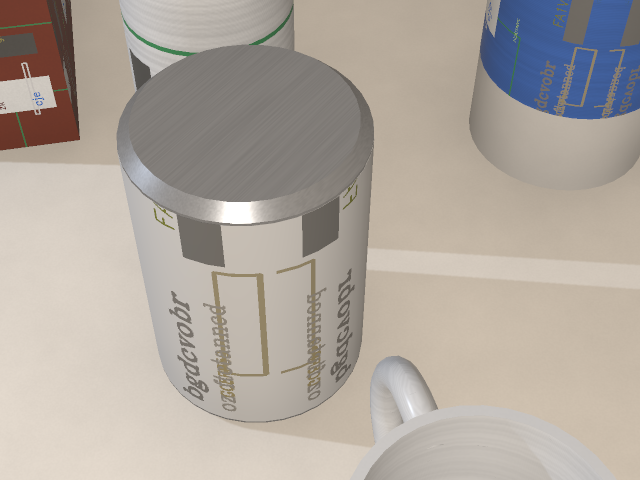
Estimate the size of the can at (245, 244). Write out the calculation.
Physical size ~ 12.5 cm
Edges: (245, 45), (245, 421)
Size in the image = 421 - 45 = 376 px
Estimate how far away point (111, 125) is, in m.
0.446
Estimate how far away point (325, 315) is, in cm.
31.1
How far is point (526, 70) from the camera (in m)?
0.385
